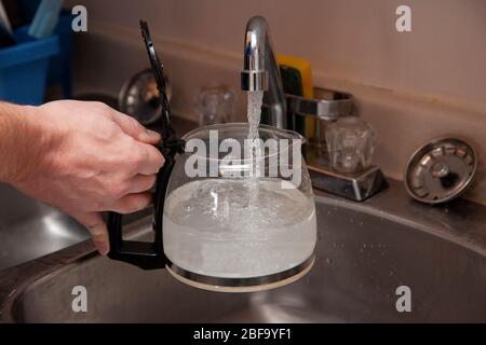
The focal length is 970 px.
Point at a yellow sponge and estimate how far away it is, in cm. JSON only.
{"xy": [305, 81], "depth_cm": 106.1}
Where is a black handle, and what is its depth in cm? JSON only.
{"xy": [162, 183], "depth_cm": 82.9}
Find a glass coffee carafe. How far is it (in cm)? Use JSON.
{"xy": [227, 206], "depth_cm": 80.7}
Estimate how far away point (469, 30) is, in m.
0.962
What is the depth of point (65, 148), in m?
0.804
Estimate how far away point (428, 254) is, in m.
0.964
